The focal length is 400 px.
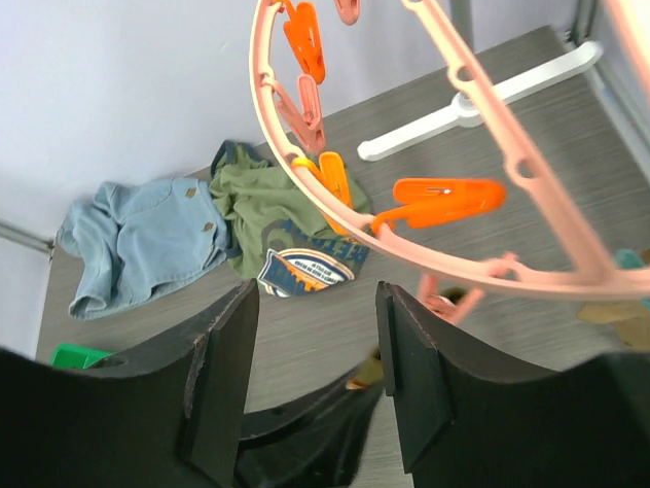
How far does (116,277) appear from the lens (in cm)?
77.3

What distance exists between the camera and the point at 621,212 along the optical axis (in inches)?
19.73

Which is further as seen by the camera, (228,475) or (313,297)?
(313,297)

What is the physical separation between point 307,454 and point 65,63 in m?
0.647

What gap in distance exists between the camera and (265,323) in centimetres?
63.8

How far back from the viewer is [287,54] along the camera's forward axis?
627 millimetres

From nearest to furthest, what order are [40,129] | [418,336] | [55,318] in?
[418,336]
[40,129]
[55,318]

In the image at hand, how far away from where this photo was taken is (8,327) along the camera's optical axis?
0.856 metres

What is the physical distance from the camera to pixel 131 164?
2.604 feet

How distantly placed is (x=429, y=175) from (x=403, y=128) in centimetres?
9.2

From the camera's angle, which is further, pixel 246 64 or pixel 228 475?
pixel 246 64

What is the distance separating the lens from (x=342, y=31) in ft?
1.993

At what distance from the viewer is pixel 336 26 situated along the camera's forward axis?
598mm

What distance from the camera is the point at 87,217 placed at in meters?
0.799

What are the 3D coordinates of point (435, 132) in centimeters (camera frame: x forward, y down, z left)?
(63.9, -17.7, -17.6)

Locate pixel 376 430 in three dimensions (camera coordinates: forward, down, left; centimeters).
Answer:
(51.6, 24.1, -6.7)

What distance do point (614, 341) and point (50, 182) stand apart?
3.217ft

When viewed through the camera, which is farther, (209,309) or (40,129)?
(40,129)

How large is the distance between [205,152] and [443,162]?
1.499ft

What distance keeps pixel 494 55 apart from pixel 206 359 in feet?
2.406

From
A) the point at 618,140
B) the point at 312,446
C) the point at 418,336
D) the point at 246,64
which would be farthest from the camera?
the point at 246,64

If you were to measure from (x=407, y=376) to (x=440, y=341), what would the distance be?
0.069 feet

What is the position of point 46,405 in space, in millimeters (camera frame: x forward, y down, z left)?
(43, 18, 30)
